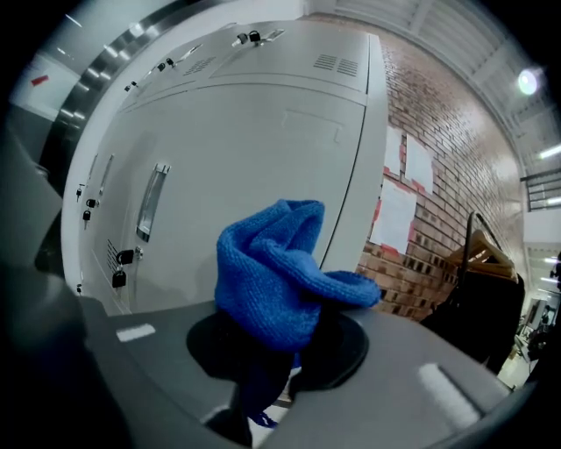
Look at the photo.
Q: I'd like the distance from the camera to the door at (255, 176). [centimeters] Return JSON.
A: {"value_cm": 12}
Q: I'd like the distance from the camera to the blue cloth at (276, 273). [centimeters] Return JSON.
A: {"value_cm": 7}
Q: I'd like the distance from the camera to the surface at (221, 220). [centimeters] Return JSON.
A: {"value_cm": 12}
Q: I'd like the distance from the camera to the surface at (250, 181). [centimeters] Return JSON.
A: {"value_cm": 12}
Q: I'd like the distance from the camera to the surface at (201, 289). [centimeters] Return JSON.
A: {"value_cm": 12}
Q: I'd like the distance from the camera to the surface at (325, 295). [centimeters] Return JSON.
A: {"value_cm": 6}
